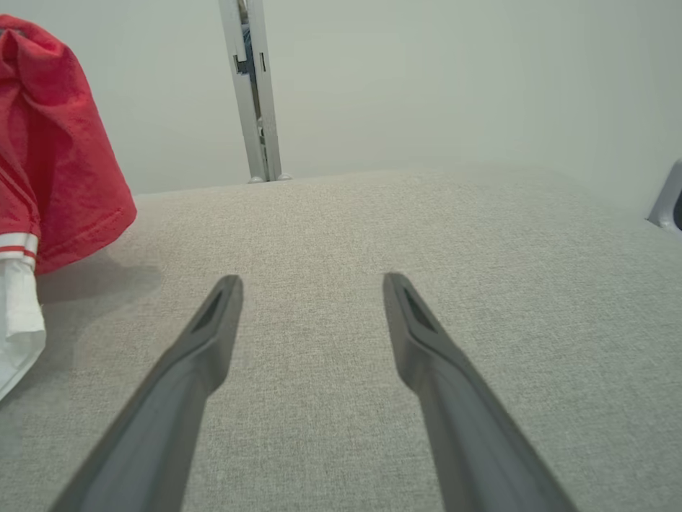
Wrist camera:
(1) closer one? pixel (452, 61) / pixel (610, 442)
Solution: pixel (610, 442)
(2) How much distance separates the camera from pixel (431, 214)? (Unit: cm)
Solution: 39.3
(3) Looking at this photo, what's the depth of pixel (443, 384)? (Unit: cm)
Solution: 7.5
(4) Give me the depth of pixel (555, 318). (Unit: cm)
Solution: 26.9
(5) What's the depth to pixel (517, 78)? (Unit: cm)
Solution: 80.2
